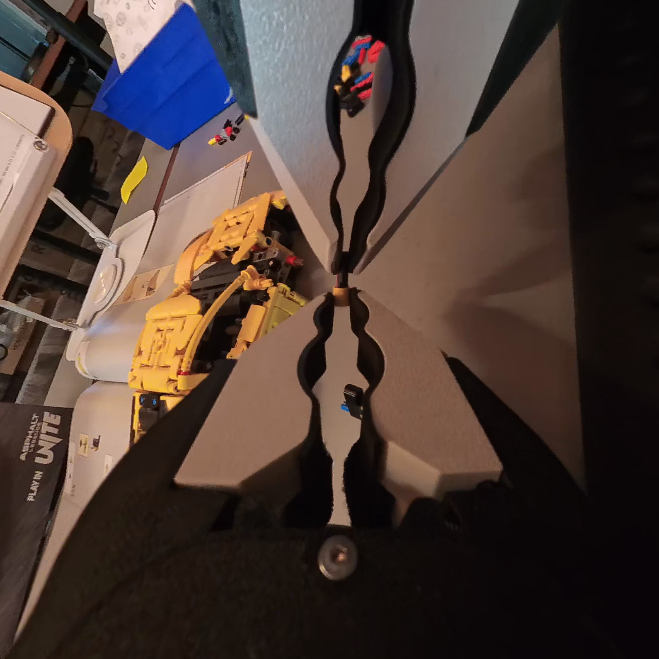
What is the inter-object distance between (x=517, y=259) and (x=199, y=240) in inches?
9.57

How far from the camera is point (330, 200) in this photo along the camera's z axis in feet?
0.350

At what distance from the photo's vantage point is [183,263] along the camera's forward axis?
28.6 centimetres

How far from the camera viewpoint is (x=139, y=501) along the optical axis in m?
0.063

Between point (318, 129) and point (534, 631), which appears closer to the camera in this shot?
point (534, 631)

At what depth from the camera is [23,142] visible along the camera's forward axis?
0.382 metres

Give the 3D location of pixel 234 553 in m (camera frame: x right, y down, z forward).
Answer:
(-0.014, 0.033, 0.051)

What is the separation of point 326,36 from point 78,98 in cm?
253.1

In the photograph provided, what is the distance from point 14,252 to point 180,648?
471mm

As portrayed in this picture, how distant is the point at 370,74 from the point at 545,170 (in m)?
0.194

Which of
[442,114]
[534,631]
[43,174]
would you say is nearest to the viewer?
[534,631]

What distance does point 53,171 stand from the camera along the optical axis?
15.70 inches

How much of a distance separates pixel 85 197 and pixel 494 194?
267.6 centimetres

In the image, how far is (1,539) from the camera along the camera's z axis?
36.4 cm

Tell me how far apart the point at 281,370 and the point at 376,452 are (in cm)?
3.4

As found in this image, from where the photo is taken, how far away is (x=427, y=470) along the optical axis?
0.065 meters

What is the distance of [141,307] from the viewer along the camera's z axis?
14.61 inches

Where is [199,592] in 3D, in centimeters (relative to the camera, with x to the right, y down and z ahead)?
(-1.8, 3.6, 4.8)

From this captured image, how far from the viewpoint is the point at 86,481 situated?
1.153ft

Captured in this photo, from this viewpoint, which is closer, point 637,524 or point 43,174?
point 637,524

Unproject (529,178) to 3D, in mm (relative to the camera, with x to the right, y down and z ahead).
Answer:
(107, -81, 171)

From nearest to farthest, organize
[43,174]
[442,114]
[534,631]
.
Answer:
[534,631] → [442,114] → [43,174]
